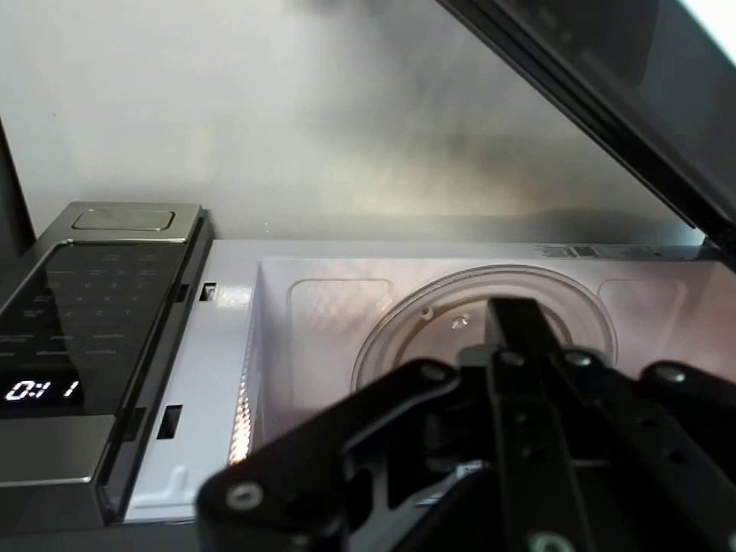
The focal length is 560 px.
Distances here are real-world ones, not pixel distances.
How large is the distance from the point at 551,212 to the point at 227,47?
31.4 cm

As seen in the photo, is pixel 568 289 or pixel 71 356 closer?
pixel 71 356

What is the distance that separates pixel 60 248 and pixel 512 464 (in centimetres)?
39.3

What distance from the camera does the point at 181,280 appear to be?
1.273ft

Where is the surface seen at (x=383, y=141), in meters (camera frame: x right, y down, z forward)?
(0.014, -0.114, 0.475)

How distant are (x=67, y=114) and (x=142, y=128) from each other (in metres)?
0.05

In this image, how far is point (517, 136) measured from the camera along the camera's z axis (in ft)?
1.58

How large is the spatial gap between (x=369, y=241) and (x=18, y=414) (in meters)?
0.29

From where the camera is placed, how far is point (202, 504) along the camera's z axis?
0.08m

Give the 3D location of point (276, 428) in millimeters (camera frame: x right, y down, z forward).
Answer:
(-86, 145, 542)

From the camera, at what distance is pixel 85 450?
0.829 ft

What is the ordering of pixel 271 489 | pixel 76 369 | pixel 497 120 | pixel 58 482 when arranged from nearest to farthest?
pixel 271 489, pixel 58 482, pixel 76 369, pixel 497 120

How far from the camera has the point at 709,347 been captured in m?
0.52

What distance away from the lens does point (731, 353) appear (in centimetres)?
49.7

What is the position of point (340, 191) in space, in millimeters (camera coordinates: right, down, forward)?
(-23, -74, 495)

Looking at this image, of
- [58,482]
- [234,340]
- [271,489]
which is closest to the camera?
[271,489]

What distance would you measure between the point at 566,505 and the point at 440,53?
0.42m

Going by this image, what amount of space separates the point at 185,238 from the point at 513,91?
286 mm

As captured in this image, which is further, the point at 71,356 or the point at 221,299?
the point at 221,299

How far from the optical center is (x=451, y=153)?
0.48 metres

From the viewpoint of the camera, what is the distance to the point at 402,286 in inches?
19.10

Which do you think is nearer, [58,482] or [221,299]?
[58,482]

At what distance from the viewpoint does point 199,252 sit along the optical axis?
1.446 ft
